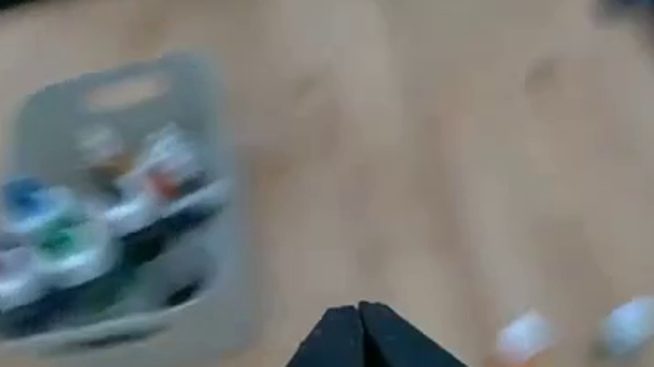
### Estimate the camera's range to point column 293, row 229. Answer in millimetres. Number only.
392

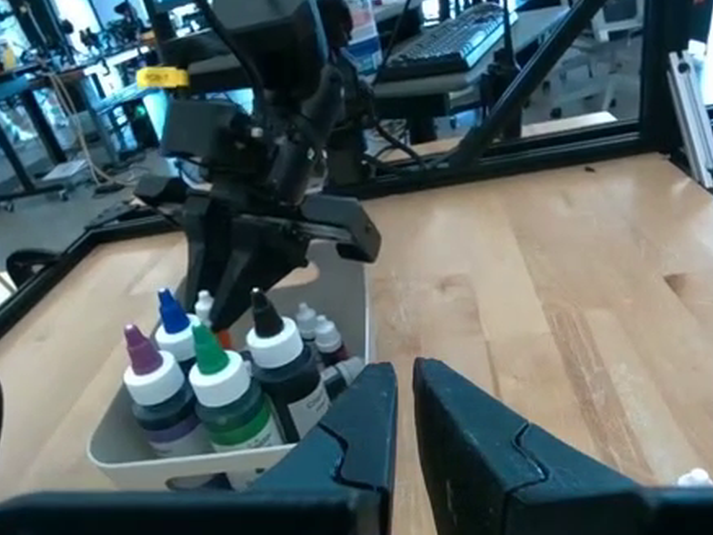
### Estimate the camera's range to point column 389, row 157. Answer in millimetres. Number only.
723

